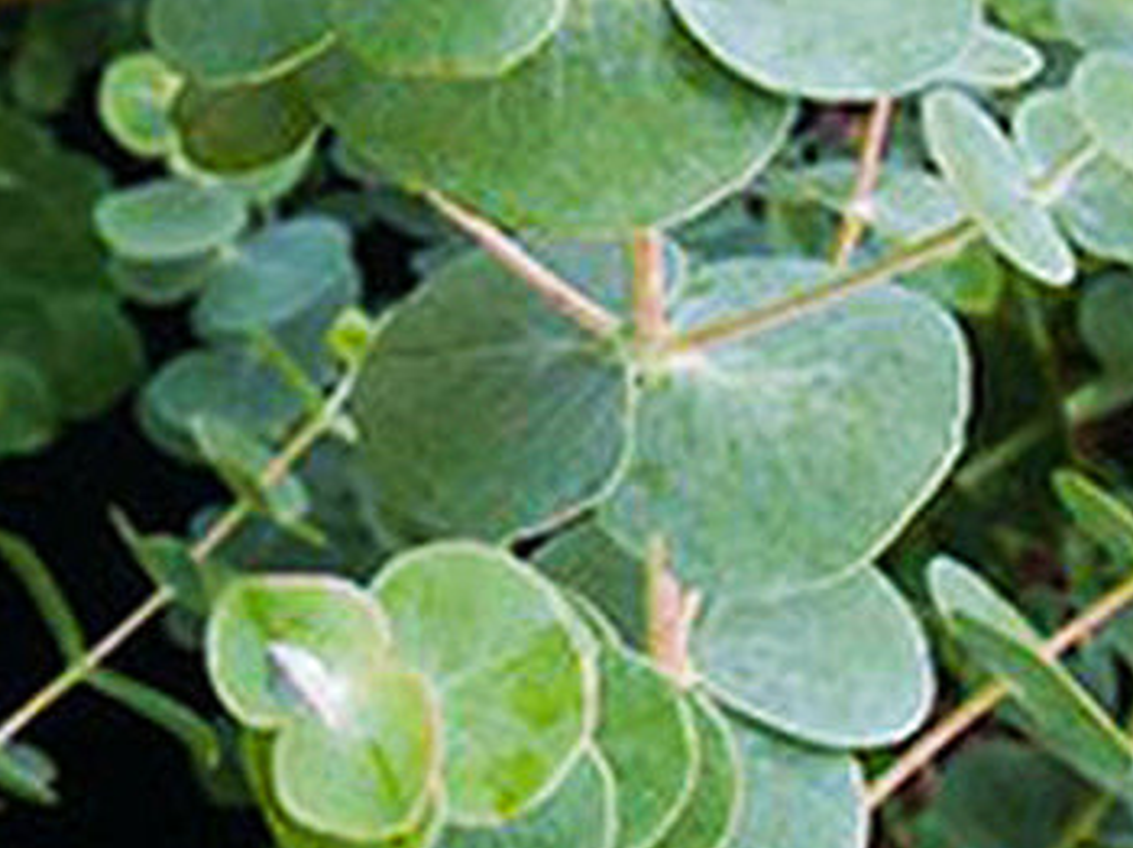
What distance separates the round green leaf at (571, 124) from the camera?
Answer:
It's about 45.8 centimeters away.
